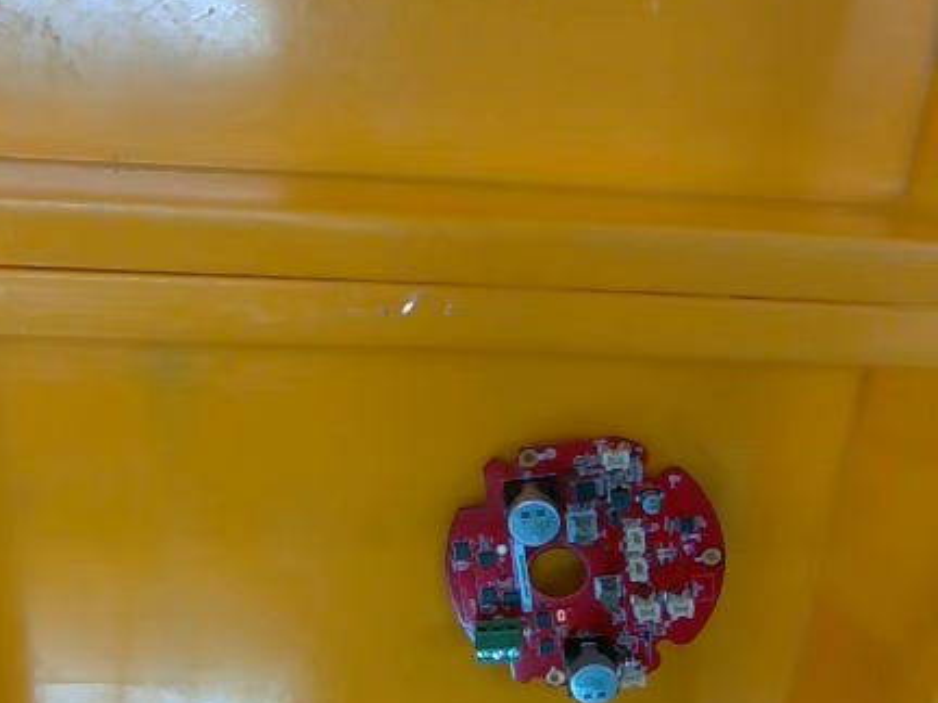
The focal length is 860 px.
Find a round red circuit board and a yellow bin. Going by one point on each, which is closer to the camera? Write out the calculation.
Round red circuit board: pixel (639, 563), depth ~ 27.7 cm
Yellow bin: pixel (222, 215), depth ~ 18.7 cm
Compare the depths: 18.7 < 27.7
Closer to the camera: yellow bin
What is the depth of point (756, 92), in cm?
24.4
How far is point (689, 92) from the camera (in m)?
0.24
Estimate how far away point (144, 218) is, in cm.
18.6
